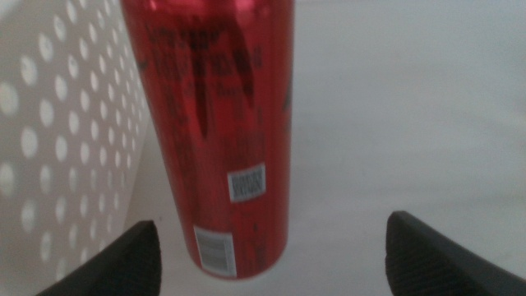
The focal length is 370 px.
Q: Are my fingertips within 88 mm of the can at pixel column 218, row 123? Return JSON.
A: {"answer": true}
